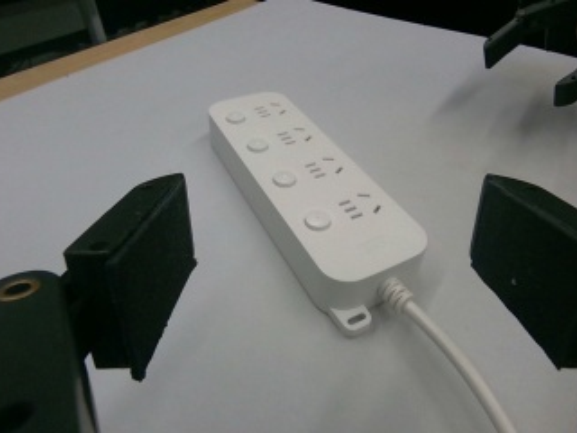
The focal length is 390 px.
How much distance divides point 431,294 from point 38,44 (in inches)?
68.98

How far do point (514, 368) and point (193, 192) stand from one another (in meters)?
0.228

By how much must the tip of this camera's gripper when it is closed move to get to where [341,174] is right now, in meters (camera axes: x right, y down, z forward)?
(0.026, -0.023, 0.147)

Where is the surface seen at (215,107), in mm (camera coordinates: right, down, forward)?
(-58, -87, 315)

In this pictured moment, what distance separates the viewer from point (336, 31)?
1.784ft

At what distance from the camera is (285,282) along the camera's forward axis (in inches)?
9.05

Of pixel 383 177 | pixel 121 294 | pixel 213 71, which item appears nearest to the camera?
pixel 121 294

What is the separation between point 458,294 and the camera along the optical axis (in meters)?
0.222

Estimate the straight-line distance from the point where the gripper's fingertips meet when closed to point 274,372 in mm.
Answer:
117

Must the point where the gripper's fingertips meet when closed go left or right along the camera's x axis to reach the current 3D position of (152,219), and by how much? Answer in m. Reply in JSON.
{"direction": "left", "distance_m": 0.039}

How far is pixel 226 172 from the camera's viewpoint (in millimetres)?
306

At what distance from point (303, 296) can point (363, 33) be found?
450 millimetres

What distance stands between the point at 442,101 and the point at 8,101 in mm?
427

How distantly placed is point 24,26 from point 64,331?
177.2cm

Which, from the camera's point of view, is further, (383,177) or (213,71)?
(213,71)

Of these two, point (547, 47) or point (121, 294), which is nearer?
point (121, 294)

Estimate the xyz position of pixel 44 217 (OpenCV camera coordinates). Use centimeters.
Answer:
(-16.4, 0.1, 27.0)

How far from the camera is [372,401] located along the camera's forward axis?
179 millimetres

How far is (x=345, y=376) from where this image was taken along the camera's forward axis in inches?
7.41

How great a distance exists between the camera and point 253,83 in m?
0.420

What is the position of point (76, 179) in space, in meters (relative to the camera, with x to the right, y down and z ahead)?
(-0.159, -0.028, 0.299)

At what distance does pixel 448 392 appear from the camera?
0.596 feet

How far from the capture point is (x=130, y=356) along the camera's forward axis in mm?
78

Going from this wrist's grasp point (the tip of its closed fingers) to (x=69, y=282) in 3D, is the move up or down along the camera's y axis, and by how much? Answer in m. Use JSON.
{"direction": "down", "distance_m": 0.017}

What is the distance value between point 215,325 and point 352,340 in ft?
0.238

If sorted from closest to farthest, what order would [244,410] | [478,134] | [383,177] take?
[244,410]
[383,177]
[478,134]
